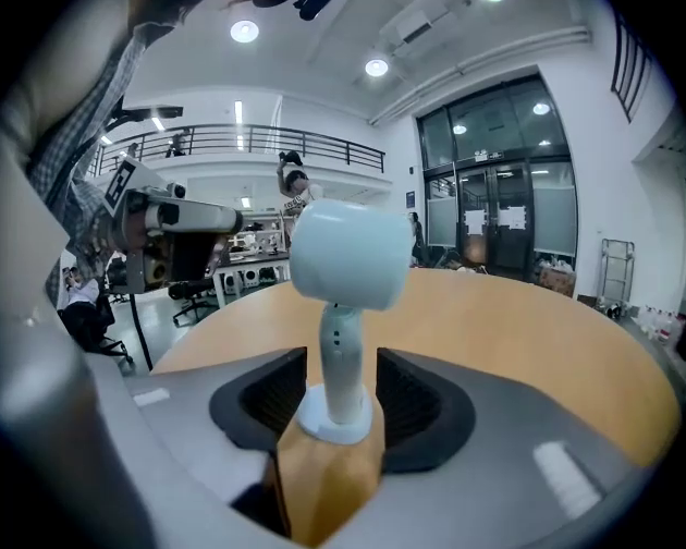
Compare the depth of the surface at (456, 199) and the surface at (353, 157); which is closer to the camera?
The surface at (456, 199)
Along the viewing direction, how far away is the surface at (440, 247)?
3.04 metres
Roughly how much farther back than the surface at (445, 240) is the surface at (260, 205)?
0.71 metres
What's the z-distance of the surface at (292, 124) from the camera?
2.41 metres
Quick check: how far is the surface at (260, 205) from the surface at (470, 235)?
4.60 metres
What depth would a depth sensor at the camera report for the surface at (470, 235)?
2.52 metres
